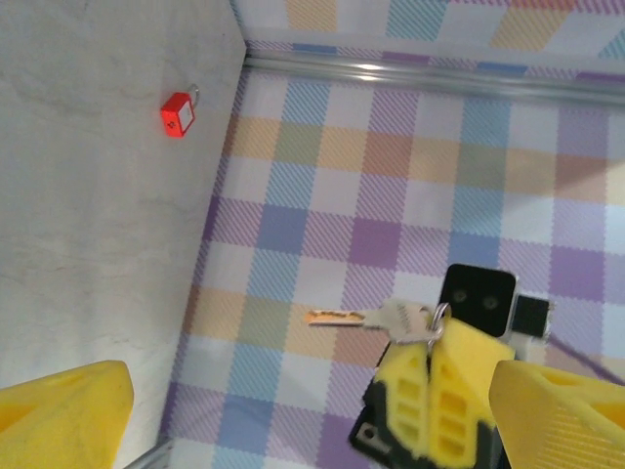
<question>If two balls were rolled at equal speed straight from the camera, one to the key located at (408,322) and one to the red padlock, which object would be hit first, the key located at (408,322) or the red padlock?</question>
<answer>The key</answer>
<question>If a printer prints this photo starting from its bottom edge, which of the red padlock or the key located at (408,322) gets printed first?</question>
<answer>The key</answer>
<question>If y increases upward from the bottom of the image, is the y of the key located at (408,322) minus the y of the red padlock positive or negative?</question>
<answer>Negative</answer>
<question>If the aim is to nudge the red padlock so it ends up nearer the key located at (408,322), should the gripper contact the red padlock on its left or right side from the camera's perspective?</question>
<answer>Left</answer>
<question>If this photo were mirrored top-to-bottom, would the key located at (408,322) appear on the right or left of the red padlock?</question>
<answer>Right</answer>
